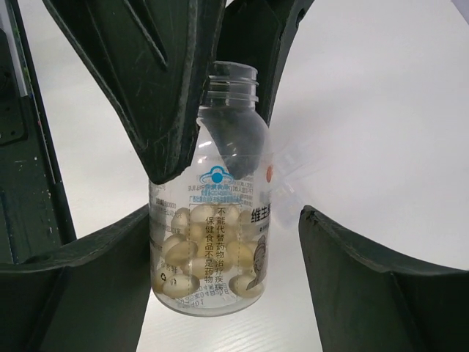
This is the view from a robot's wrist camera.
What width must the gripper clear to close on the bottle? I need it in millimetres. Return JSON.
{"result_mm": 45}

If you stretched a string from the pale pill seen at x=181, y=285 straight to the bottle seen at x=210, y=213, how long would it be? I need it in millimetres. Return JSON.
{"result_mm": 29}

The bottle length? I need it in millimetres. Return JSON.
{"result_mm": 90}

